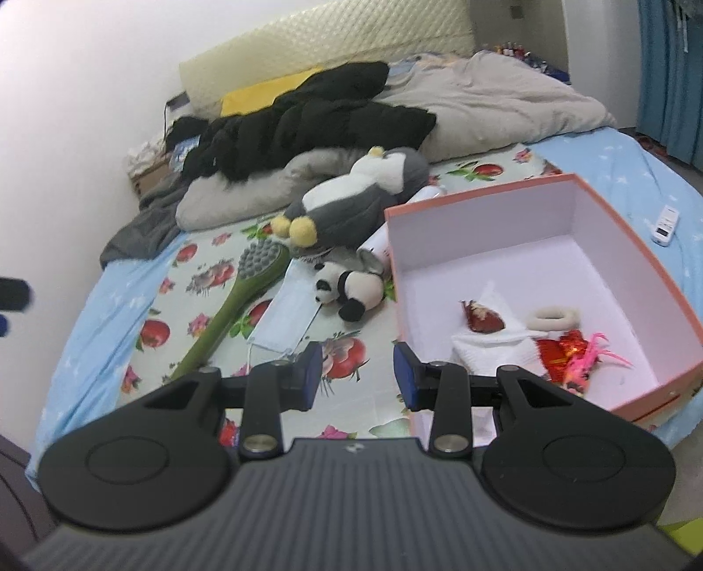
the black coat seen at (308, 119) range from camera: 71 centimeters.
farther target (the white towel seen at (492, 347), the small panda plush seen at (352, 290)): The small panda plush.
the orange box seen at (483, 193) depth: 43 centimeters.
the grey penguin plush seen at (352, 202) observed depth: 53 centimeters.
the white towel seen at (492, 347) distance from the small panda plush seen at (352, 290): 21 centimeters.
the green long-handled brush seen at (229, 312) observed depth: 54 centimeters.
